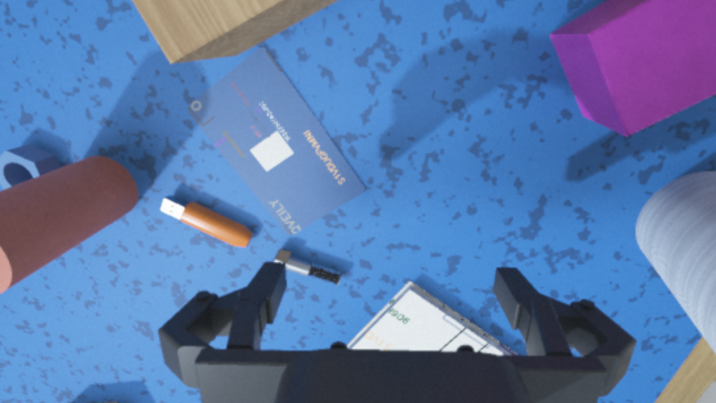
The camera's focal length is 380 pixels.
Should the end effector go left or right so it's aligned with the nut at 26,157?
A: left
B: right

A

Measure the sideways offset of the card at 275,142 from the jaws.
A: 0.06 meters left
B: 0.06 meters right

A

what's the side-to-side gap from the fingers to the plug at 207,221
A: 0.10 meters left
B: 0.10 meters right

A

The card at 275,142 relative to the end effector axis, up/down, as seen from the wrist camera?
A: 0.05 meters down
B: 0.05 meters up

B

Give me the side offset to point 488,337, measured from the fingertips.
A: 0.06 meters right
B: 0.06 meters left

A

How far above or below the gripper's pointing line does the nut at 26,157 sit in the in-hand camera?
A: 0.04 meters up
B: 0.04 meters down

A

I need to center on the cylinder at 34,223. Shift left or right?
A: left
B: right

A

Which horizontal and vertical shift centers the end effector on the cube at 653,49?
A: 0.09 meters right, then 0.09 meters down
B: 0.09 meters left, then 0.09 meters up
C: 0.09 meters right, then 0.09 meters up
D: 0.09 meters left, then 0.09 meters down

C

